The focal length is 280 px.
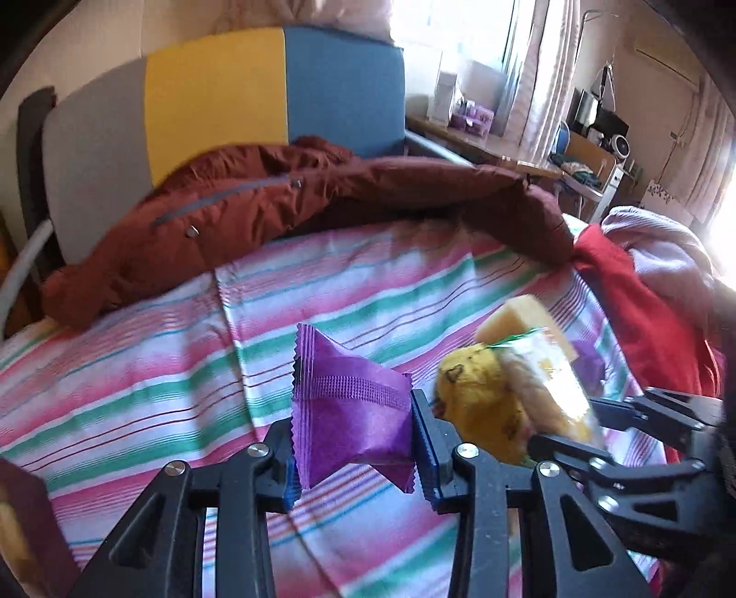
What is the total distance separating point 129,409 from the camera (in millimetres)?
149

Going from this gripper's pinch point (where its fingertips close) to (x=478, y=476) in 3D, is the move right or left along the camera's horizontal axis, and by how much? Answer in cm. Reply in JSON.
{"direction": "right", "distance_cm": 3.2}

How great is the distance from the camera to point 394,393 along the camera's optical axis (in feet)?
0.336

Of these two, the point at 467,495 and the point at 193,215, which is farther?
the point at 193,215

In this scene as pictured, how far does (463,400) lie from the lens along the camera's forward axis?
0.505 feet

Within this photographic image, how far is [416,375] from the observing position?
20.2 centimetres

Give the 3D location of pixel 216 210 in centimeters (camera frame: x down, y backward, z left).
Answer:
(-10.0, -21.8, 13.1)

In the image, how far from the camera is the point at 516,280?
0.994 feet

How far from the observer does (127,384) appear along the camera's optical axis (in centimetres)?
16.1

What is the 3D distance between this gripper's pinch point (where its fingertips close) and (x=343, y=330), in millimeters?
96

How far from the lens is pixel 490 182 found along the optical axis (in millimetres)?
290

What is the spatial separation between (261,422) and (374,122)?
2.751ft

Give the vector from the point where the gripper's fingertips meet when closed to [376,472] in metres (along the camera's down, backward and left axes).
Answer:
(0.056, -0.023, -0.009)

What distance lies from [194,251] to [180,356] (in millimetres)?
92

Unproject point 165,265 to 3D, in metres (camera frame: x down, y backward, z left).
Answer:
(-0.048, -0.198, 0.168)

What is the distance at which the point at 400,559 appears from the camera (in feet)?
0.386

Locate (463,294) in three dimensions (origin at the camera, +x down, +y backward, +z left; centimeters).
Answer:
(-2.6, -25.7, -9.7)

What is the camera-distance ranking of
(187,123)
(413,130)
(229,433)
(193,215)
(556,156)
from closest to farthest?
(229,433)
(193,215)
(187,123)
(413,130)
(556,156)

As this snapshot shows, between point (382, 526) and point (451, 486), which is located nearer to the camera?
point (451, 486)

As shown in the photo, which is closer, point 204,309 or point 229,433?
point 229,433

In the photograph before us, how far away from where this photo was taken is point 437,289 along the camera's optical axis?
0.875 feet

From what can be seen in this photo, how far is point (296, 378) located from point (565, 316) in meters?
0.324

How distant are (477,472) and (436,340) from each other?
165 millimetres

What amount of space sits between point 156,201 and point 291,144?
0.577 meters

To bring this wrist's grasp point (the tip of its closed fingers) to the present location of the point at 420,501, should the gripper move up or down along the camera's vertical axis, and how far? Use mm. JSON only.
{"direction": "down", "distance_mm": 73}

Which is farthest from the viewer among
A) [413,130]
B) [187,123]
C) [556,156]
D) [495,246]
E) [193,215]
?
[556,156]

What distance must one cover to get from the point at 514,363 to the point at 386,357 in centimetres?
9.4
